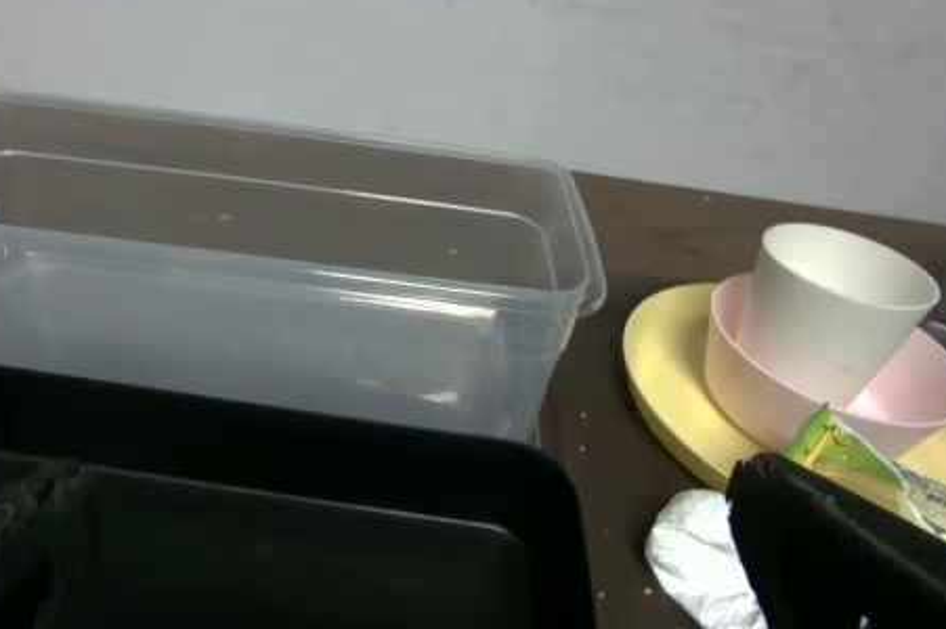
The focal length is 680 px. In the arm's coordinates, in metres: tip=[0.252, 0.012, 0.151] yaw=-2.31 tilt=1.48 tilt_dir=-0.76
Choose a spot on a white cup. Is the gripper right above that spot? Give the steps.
White cup: at (844, 305)
Spot straight below the gripper: below the picture
Gap right in the picture ≈ 0.202 m
Gap up in the picture ≈ 0.178 m
Picture right, in the arm's axes = (cos(yaw), sin(yaw)) = (cos(-2.31), sin(-2.31)) = (-0.674, -0.739)
Picture up, in the arm's axes = (-sin(yaw), cos(yaw)) = (0.739, -0.674)
Move = gap right * picture right + gap up * picture up = 0.202 * (-0.674, -0.739) + 0.178 * (0.739, -0.674) = (-0.005, -0.269) m
New position = tip + move = (0.252, 0.012) + (-0.005, -0.269) = (0.247, -0.257) m
Length of the move = sqrt((-0.005)^2 + (-0.269)^2) = 0.269 m
Lined up (within 0.02 m)? 0.269 >= 0.02, so no
